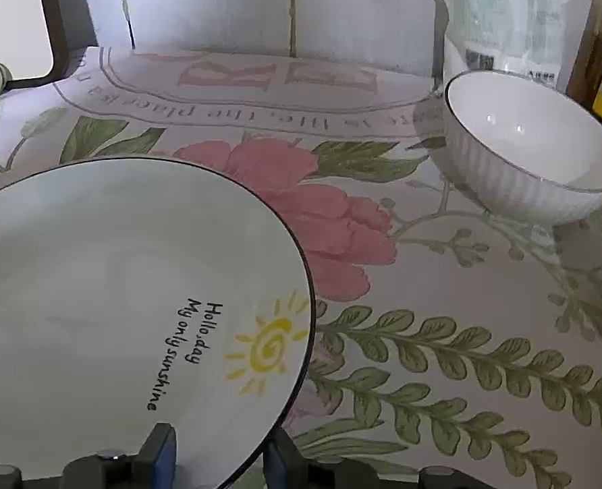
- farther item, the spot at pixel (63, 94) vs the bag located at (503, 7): The spot at pixel (63, 94).
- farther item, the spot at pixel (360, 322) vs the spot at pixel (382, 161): The spot at pixel (382, 161).
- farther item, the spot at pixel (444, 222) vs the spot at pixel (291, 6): The spot at pixel (291, 6).
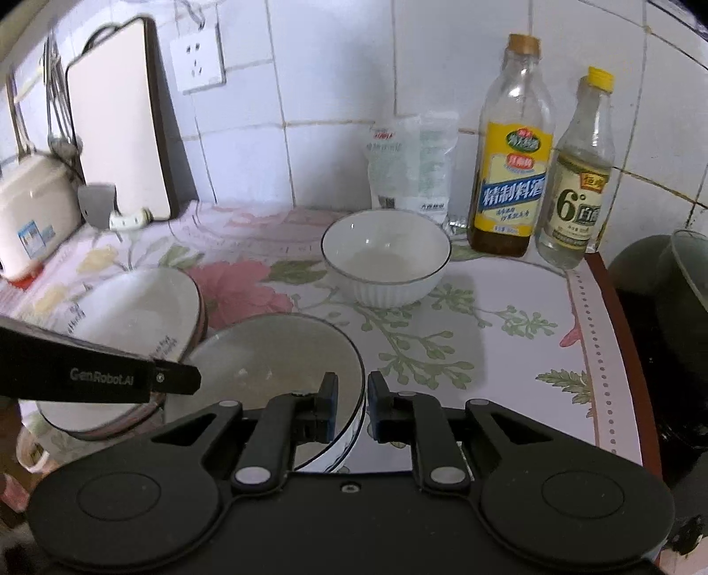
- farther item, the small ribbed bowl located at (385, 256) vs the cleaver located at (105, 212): The cleaver.
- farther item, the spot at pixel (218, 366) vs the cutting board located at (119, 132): The cutting board located at (119, 132).
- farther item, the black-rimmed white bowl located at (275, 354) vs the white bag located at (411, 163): The white bag.
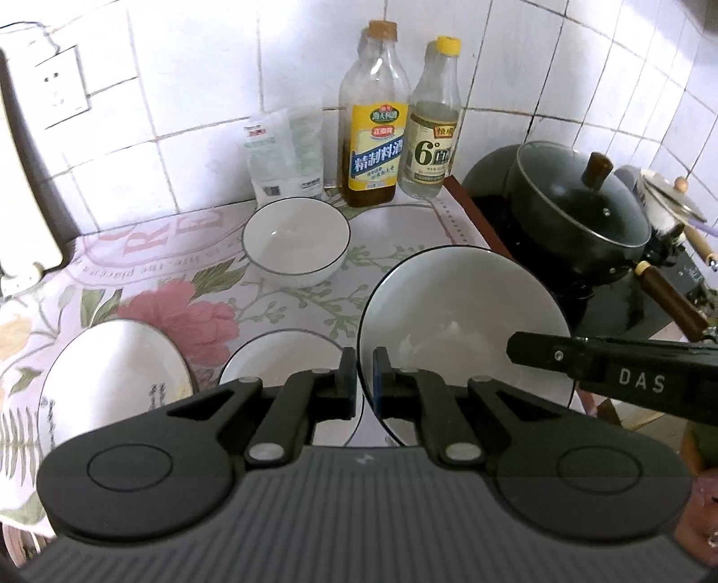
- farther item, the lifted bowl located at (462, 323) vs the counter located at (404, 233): The counter.
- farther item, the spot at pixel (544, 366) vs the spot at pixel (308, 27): The spot at pixel (308, 27).
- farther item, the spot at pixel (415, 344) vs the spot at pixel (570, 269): The spot at pixel (570, 269).
